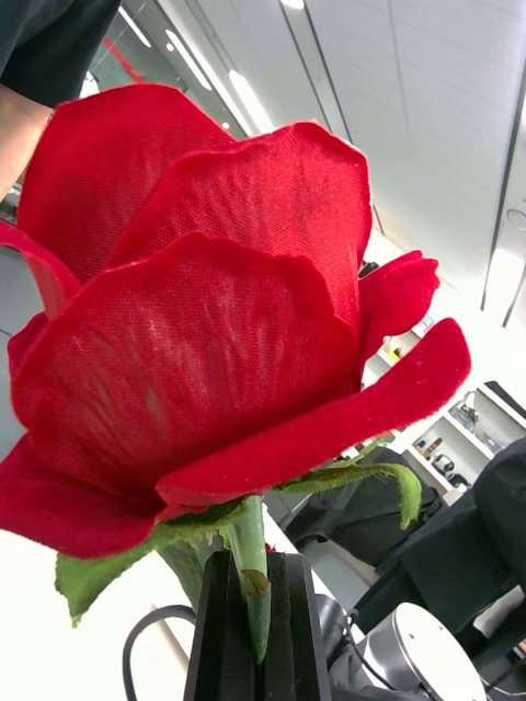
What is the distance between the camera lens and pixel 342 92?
411.8cm

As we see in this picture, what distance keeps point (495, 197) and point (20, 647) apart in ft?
13.507

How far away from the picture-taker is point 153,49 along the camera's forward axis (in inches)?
230.05

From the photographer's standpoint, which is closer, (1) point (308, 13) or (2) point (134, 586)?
(2) point (134, 586)

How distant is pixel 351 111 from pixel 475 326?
3.022 m

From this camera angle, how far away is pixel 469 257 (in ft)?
15.587

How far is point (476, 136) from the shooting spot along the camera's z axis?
3.164 metres

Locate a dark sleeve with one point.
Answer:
(53, 57)

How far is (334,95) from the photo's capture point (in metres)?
4.238

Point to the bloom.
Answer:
[197,330]

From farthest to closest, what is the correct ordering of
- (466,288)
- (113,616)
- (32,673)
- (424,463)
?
(466,288) > (424,463) > (113,616) > (32,673)

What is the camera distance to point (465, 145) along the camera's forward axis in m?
3.337

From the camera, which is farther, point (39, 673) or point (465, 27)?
point (465, 27)

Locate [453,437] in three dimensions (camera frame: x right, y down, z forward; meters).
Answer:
(2.233, 1.011, 4.969)

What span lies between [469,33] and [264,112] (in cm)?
390.1

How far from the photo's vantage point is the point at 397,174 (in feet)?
14.927

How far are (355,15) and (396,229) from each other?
2915 mm

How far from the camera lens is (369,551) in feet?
6.223

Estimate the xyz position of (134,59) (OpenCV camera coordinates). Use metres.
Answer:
(-1.713, -3.953, 5.759)
